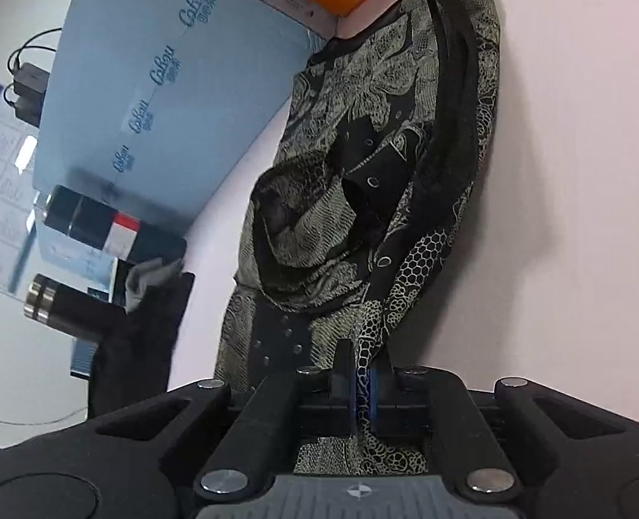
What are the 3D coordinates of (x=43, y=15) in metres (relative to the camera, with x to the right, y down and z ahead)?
(-2.278, -1.907, 2.764)

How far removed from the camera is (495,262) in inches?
5.98

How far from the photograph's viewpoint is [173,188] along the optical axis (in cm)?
62.4

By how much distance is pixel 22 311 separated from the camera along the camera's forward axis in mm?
2240

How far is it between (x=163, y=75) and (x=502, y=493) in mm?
524

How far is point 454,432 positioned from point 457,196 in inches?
3.98

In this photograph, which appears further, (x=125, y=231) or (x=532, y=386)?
(x=125, y=231)

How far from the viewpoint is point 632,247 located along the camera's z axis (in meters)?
0.106

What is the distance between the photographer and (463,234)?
171mm

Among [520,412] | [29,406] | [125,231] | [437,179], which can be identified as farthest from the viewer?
[29,406]

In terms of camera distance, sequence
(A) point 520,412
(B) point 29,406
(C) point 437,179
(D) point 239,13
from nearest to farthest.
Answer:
(A) point 520,412 < (C) point 437,179 < (D) point 239,13 < (B) point 29,406

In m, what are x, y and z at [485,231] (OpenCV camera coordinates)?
(0.062, -0.010, 0.161)

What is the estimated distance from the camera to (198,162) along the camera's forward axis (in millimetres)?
578

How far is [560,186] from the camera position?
0.137 meters

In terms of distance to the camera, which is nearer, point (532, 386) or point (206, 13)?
point (532, 386)

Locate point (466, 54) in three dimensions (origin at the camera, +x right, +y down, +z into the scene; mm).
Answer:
(66, -94, 186)

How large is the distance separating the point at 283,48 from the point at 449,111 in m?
0.324

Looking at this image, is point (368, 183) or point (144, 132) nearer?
point (368, 183)

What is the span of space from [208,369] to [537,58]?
335 mm

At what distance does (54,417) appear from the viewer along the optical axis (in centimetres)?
214.5

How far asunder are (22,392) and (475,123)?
8.929ft

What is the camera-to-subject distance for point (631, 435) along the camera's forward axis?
0.188 feet

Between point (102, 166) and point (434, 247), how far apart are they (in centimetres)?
59.2
